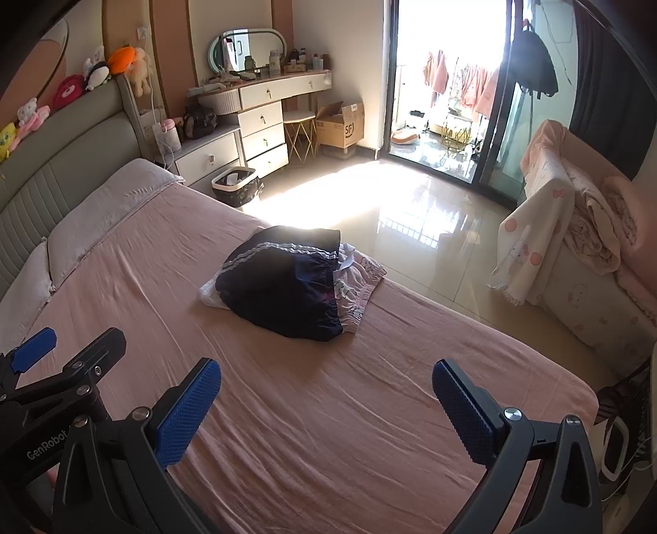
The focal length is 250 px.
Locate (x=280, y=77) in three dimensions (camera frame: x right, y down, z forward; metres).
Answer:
(-0.303, -1.306, 1.165)

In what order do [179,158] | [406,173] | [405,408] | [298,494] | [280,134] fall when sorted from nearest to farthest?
[298,494], [405,408], [179,158], [280,134], [406,173]

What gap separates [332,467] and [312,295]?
0.936ft

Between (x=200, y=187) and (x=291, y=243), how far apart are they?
1.062 meters

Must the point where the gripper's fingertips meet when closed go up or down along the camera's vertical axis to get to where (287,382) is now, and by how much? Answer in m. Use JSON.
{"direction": "down", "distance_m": 0.123}

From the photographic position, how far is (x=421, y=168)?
1.824m

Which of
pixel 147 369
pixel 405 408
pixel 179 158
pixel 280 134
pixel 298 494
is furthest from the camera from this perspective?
pixel 280 134

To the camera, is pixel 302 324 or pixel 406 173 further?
pixel 406 173

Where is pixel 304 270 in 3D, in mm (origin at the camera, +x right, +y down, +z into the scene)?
(-45, -29, 461)

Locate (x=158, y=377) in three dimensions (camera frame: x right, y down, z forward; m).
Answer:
(-0.336, 0.181, 0.393)

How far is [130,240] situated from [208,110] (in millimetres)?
876

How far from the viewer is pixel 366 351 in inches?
16.55

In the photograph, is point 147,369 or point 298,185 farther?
point 298,185

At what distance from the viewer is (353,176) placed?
1.699m

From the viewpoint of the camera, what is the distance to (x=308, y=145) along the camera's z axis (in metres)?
1.726

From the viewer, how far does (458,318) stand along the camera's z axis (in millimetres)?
446

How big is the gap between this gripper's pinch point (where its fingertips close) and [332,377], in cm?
29.1

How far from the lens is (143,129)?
2.852 ft

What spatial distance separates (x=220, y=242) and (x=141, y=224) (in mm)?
432

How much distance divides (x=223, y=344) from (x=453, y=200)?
5.499 ft

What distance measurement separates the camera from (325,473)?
30.1cm

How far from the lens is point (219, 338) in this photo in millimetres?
444

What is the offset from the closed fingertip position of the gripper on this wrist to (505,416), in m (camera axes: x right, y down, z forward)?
(0.060, 0.009, -0.066)

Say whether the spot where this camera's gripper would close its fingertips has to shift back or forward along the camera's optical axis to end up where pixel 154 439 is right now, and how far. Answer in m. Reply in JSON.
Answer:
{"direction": "back", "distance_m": 0.073}

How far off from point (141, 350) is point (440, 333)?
2.022 ft

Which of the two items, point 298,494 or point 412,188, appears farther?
point 412,188

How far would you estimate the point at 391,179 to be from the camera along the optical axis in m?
1.676
